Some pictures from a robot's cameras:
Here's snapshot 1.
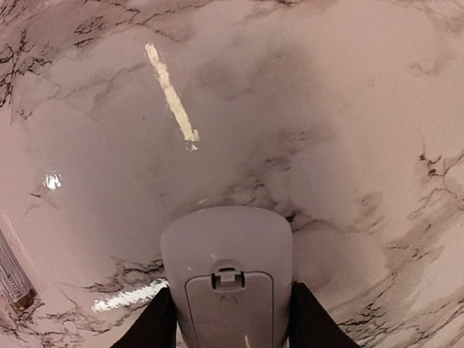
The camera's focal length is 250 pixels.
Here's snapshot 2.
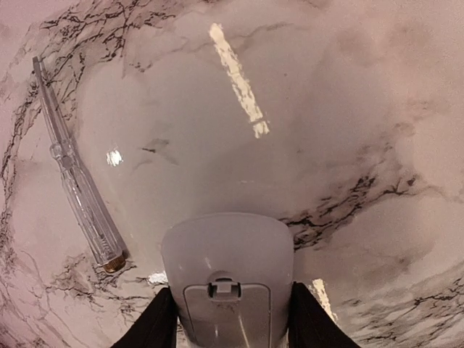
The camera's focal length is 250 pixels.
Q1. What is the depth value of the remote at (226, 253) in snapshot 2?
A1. 2.9 in

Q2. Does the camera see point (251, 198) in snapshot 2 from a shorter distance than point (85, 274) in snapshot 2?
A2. yes

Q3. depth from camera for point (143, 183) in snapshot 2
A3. 4.3 in

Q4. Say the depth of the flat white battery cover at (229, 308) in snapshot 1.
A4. 3.0 in

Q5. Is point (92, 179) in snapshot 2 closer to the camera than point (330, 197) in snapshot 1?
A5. no

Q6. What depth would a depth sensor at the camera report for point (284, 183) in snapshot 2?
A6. 3.7 in

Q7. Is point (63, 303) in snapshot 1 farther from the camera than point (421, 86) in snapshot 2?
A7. yes

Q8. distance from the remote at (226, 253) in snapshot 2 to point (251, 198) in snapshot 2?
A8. 1.2 in

